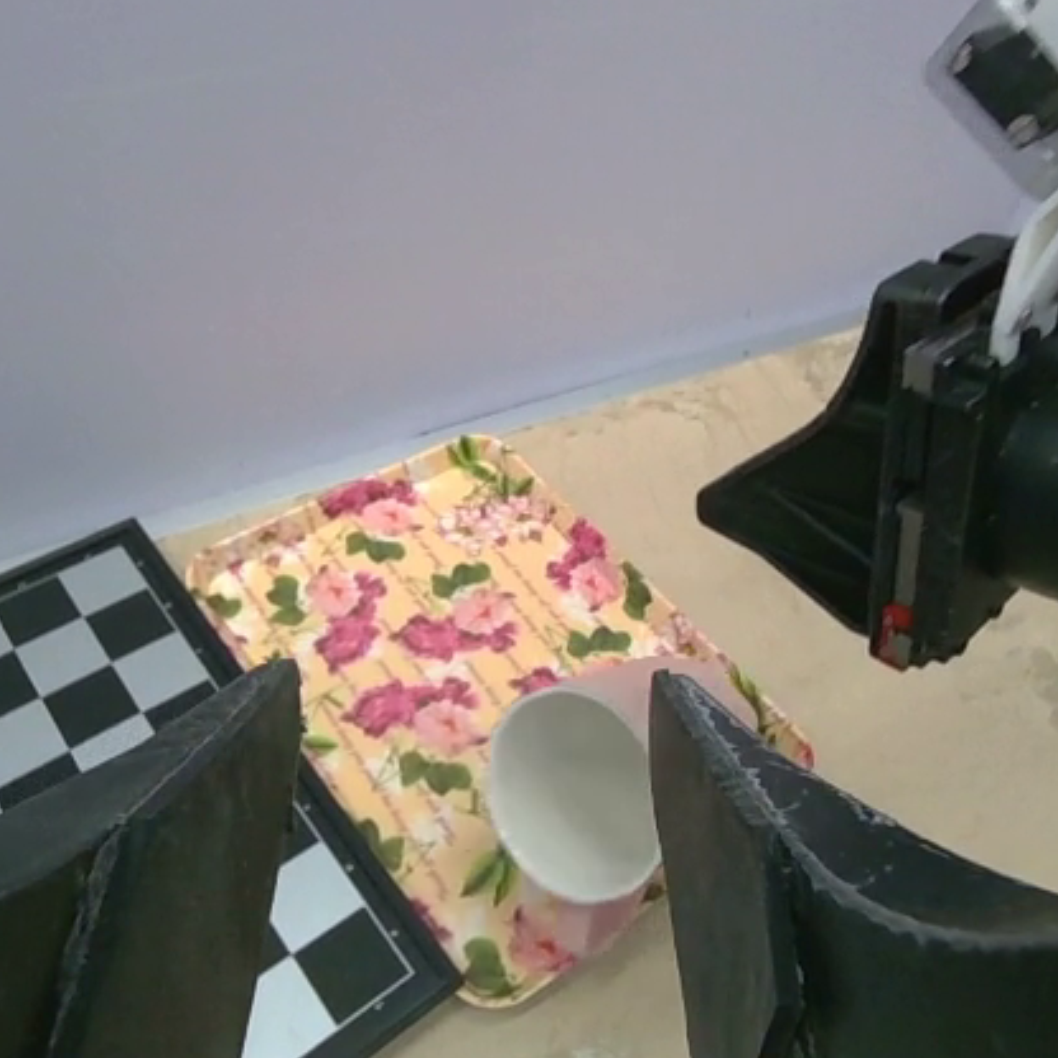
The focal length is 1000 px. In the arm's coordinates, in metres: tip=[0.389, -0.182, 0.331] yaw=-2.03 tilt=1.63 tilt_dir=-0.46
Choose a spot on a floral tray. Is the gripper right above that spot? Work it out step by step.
Floral tray: pixel (436, 588)
Going straight down, the gripper lands: below the image
Offset right in the image ≈ -0.024 m
Offset up in the image ≈ 0.286 m
Image right, in the arm's axes = (cos(yaw), sin(yaw)) = (cos(-2.03), sin(-2.03)) = (-0.443, -0.896)
Image up, in the arm's axes = (-sin(yaw), cos(yaw)) = (0.896, -0.443)
Move = offset right * image right + offset up * image up = -0.024 * (-0.443, -0.896) + 0.286 * (0.896, -0.443) = (0.267, -0.105) m
New position = tip + move = (0.389, -0.182) + (0.267, -0.105) = (0.656, -0.287) m
Distance to move = sqrt(0.267^2 + (-0.105)^2) = 0.287 m
Lined up (within 0.02 m)? 0.287 >= 0.02, so no
